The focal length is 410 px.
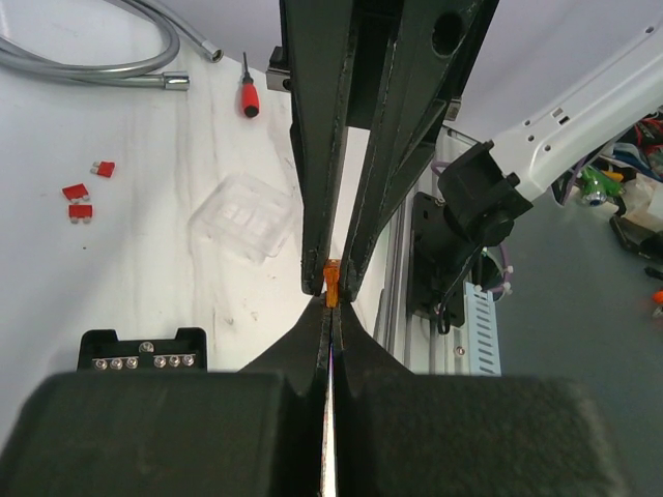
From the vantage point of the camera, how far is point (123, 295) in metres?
0.343

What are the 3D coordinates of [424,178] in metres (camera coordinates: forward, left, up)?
(0.605, -0.138, 0.107)

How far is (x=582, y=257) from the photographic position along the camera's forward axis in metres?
0.647

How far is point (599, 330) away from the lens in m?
0.557

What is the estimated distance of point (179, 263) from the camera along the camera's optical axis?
0.380 metres

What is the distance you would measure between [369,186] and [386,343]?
32.2 centimetres

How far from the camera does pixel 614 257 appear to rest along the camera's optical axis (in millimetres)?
686

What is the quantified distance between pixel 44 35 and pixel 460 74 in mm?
565

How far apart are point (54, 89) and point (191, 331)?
1.108ft

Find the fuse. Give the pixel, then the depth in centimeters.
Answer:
(330, 282), 12.9 centimeters

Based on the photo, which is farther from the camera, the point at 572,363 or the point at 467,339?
the point at 572,363

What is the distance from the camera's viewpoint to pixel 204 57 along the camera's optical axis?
23.07 inches

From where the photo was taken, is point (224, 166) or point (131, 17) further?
point (131, 17)

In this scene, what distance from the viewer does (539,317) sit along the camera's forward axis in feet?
1.717

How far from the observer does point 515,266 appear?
1.856 ft

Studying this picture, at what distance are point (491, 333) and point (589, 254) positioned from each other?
318mm

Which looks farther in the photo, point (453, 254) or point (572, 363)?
point (572, 363)

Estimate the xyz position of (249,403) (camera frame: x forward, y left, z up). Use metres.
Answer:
(0.038, 0.008, -0.015)
